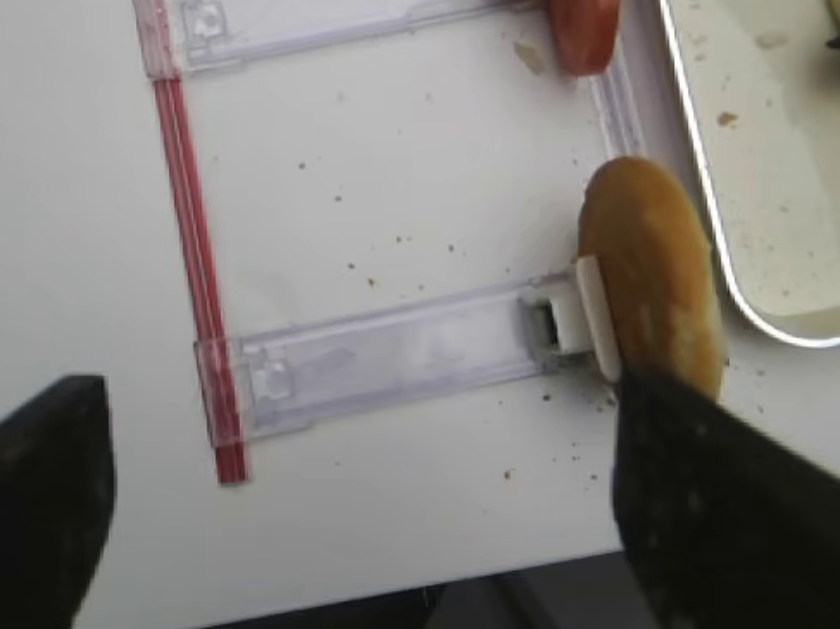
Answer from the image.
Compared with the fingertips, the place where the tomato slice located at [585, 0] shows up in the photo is higher.
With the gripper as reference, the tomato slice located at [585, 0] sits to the right.
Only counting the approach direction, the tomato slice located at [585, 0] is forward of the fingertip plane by 0.181 m.
